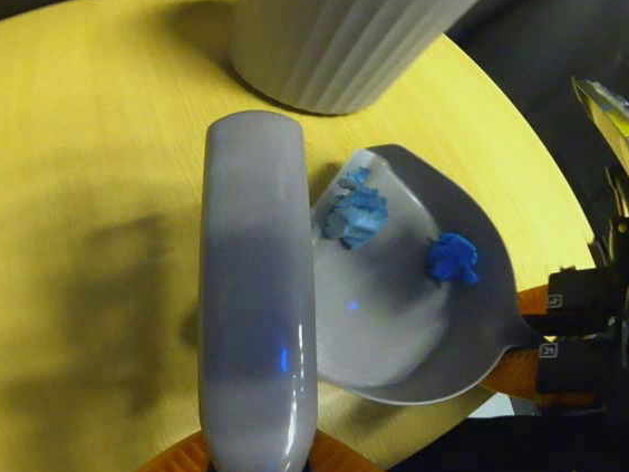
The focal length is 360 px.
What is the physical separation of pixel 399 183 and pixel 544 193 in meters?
0.334

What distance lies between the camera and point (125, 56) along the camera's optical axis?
32.4 cm

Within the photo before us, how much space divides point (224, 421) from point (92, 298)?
0.196 meters

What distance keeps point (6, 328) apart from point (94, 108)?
24.7 cm

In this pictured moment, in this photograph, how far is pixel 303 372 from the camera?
100 mm

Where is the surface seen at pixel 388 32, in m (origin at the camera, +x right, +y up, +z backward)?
(0.065, 0.184, -0.239)

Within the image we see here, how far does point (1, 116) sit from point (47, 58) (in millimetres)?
112

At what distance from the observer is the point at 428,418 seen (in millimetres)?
282

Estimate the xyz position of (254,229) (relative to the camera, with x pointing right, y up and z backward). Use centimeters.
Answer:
(-1.9, 0.3, -11.2)

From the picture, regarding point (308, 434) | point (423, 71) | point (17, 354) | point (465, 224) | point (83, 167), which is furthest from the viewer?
point (423, 71)

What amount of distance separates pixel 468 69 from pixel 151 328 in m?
0.689

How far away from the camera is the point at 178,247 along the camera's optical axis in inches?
10.39

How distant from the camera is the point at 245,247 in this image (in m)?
0.109

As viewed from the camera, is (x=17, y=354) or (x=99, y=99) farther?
(x=99, y=99)

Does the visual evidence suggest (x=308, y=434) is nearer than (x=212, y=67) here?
Yes

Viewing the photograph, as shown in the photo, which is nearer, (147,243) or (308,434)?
(308,434)

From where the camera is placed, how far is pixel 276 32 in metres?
0.262

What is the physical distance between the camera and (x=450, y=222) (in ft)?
1.066

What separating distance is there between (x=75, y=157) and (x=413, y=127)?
0.374 metres

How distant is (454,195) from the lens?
1.033ft

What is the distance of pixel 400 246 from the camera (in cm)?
31.3

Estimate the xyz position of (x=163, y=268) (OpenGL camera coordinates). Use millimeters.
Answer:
(-115, -27, -253)

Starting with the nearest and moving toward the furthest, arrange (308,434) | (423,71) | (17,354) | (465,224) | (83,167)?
(308,434) < (17,354) < (83,167) < (465,224) < (423,71)
